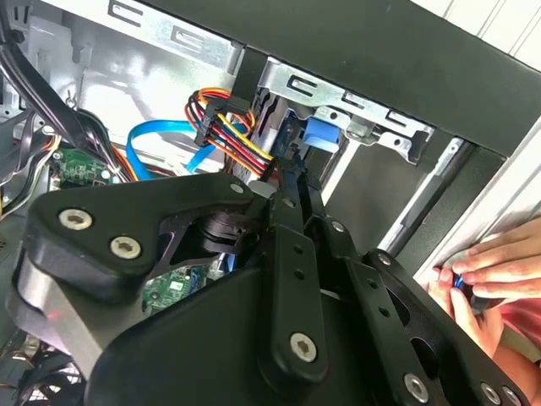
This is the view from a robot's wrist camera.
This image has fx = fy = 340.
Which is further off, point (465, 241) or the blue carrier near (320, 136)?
Checking point (465, 241) against the blue carrier near (320, 136), the farther from the camera turns out to be point (465, 241).

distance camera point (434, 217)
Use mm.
The depth of point (434, 217) is 170 millimetres.

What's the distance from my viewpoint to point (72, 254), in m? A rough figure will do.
Relative to the camera, point (72, 254) sits at a depth of 0.06 metres.

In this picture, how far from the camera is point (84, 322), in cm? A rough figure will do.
Point (84, 322) appears at a camera distance of 6 centimetres.

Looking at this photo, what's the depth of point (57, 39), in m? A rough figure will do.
Point (57, 39) appears at a camera distance of 0.21 metres.

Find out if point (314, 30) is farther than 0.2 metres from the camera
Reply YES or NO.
NO.

